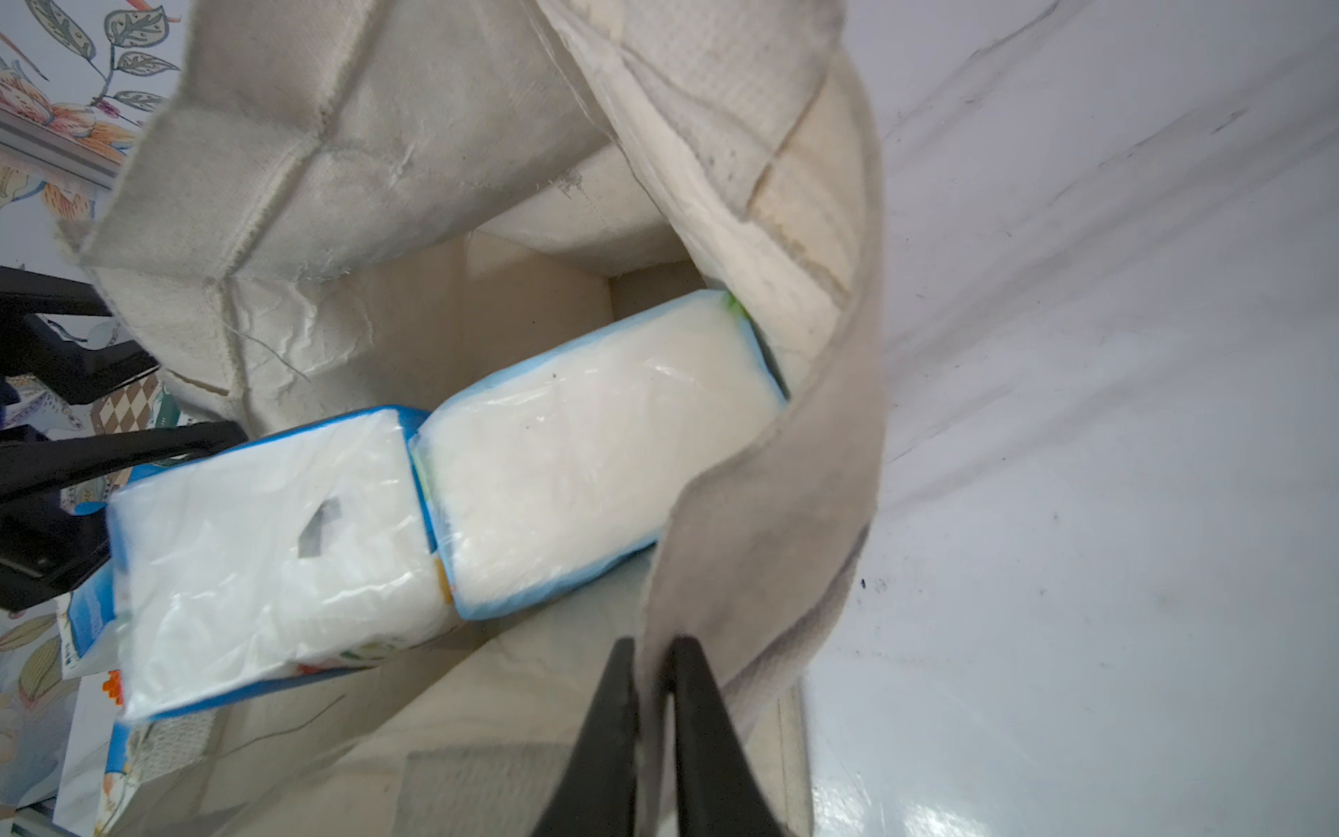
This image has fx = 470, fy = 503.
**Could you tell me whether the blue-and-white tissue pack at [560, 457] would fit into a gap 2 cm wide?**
nope

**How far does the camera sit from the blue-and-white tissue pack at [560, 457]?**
121 mm

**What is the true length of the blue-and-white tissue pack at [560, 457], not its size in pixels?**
93 mm

